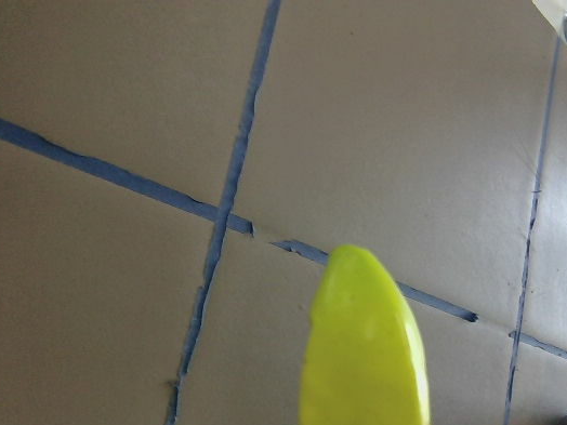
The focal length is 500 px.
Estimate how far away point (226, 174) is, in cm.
33.7
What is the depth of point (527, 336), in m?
0.599
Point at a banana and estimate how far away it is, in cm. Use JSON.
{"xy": [365, 421], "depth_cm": 12.0}
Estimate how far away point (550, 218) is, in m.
0.642
